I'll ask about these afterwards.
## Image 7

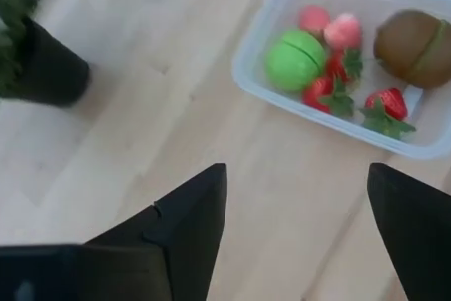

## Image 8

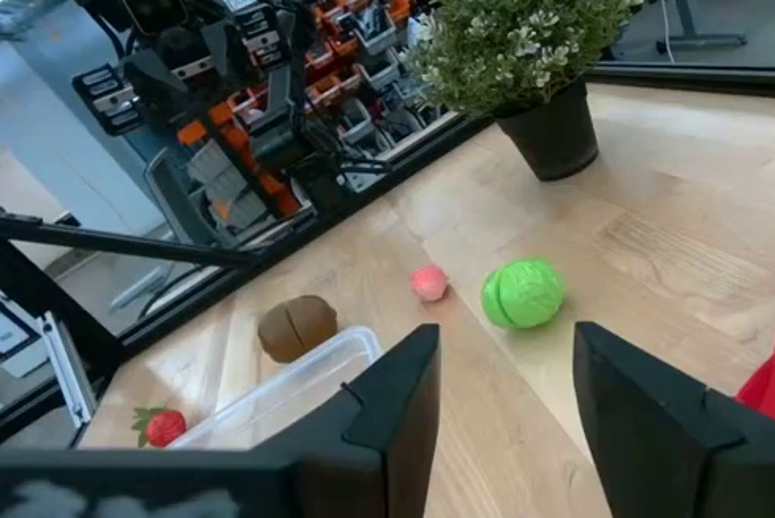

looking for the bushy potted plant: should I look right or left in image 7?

left

